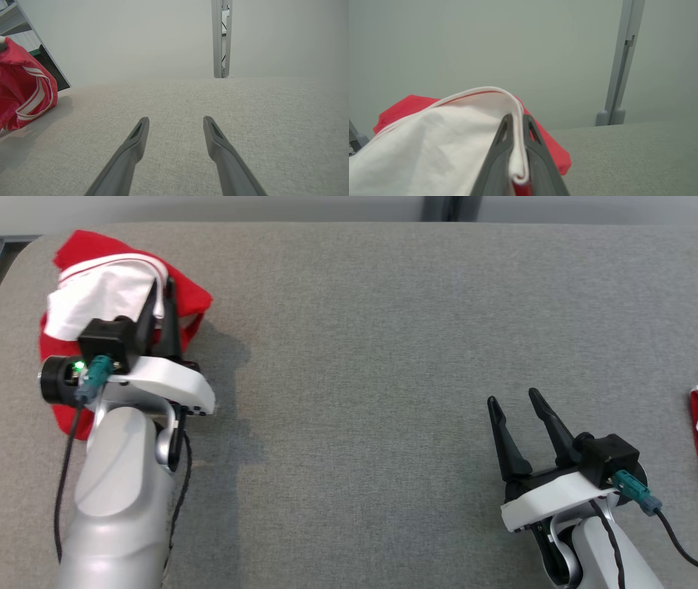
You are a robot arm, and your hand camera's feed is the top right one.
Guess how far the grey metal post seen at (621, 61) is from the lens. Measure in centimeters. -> 55.7 cm.
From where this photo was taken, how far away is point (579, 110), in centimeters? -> 62.5 cm.
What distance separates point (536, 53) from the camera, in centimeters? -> 52.4 cm.
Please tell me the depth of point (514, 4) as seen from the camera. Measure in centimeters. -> 46.5 cm.
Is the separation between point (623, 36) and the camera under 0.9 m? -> Yes.
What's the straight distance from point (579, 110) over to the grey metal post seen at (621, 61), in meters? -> 0.214 m.
